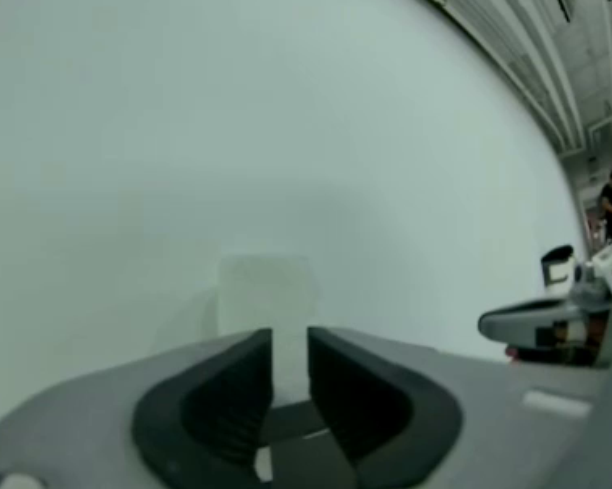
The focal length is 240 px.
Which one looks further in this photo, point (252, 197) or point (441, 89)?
point (441, 89)

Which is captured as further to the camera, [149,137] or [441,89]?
[441,89]

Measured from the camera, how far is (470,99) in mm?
781

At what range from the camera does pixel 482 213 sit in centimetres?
59.6

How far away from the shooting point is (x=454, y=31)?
1.085 meters

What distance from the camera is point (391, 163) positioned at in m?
0.445

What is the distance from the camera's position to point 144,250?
0.678 ft

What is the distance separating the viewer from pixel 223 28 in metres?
0.297

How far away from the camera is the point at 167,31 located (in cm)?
24.3

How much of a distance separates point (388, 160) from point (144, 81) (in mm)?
424

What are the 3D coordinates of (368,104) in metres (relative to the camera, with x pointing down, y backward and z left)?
(-0.286, -0.448, -0.136)

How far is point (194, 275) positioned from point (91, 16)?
406mm

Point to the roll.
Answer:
(267,294)

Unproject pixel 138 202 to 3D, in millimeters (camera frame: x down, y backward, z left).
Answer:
(-39, -209, 168)

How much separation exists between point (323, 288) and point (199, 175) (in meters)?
0.206

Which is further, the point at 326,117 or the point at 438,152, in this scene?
the point at 438,152

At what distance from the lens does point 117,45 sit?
201 millimetres

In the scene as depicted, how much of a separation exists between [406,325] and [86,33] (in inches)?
25.70
